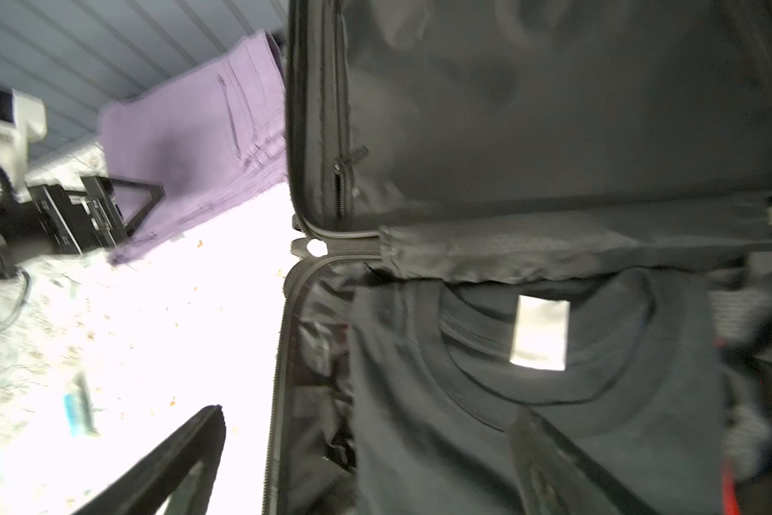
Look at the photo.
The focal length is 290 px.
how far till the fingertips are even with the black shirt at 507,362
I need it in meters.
Looks like 0.092m.
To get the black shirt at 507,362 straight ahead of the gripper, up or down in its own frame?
Move the gripper down.
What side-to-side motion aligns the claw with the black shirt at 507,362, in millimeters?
Around 102mm right.
